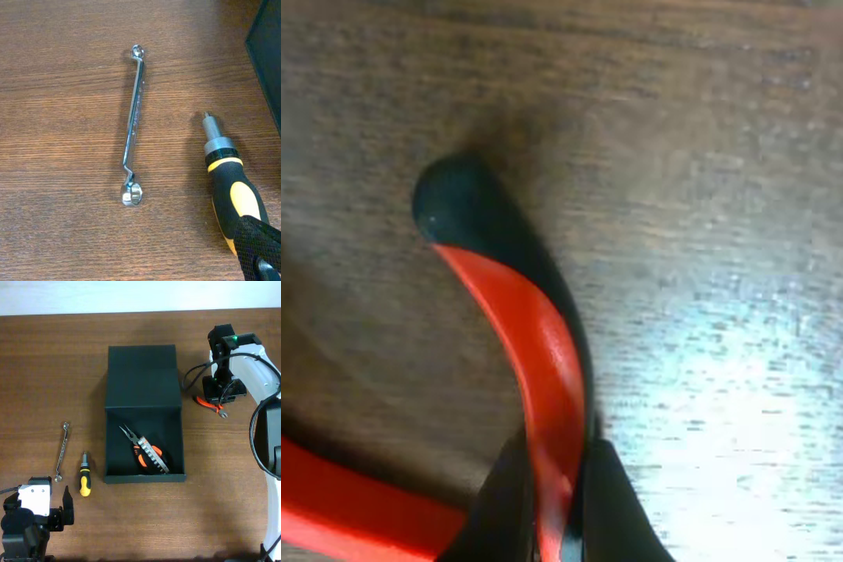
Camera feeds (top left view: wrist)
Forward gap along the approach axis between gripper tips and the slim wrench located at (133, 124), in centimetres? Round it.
About 14cm.
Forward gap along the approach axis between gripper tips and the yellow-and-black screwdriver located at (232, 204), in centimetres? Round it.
About 5cm.
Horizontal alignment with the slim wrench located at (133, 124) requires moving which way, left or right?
Right.
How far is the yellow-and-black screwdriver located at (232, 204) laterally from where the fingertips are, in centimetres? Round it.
7cm to the right.
